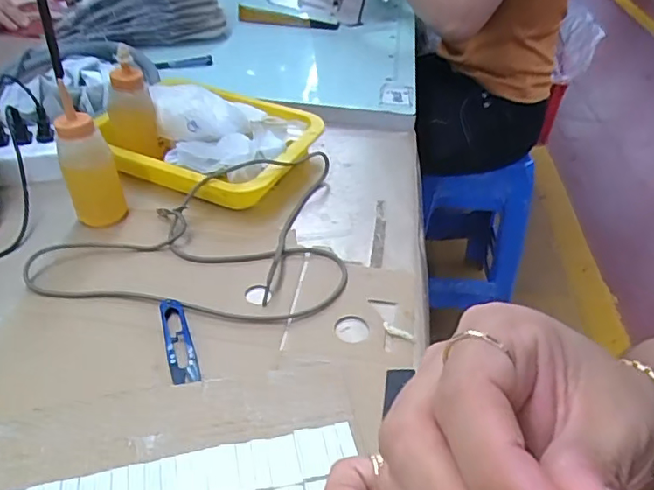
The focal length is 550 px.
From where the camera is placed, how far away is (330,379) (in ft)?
1.433

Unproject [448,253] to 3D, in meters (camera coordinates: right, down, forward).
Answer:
(0.363, 0.025, 1.639)

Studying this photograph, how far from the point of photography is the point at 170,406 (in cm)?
40.9

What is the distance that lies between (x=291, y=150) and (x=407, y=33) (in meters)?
0.479

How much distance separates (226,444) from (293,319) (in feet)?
0.429

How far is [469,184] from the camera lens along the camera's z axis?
46.47 inches

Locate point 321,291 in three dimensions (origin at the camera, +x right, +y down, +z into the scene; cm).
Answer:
(-0.5, 4.4, 51.4)

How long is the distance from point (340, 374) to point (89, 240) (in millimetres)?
290

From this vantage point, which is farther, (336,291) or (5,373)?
(336,291)

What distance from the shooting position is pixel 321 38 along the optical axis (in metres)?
1.014

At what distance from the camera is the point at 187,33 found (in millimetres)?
885

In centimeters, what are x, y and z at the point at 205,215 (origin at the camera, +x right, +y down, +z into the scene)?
(-13.4, -3.2, 60.4)

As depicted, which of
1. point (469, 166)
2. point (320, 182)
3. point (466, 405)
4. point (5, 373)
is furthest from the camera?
point (469, 166)

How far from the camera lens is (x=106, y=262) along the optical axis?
52.7 centimetres

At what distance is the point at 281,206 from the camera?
0.646m

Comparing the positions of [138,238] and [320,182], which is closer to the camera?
[138,238]

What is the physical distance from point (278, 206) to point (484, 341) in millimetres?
513

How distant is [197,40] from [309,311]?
593mm

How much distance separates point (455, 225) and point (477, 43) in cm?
63.2

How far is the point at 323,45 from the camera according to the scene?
102.7 centimetres

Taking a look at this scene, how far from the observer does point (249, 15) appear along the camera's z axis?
38.99 inches

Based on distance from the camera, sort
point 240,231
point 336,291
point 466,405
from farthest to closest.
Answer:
point 240,231
point 336,291
point 466,405

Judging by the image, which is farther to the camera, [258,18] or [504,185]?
[504,185]
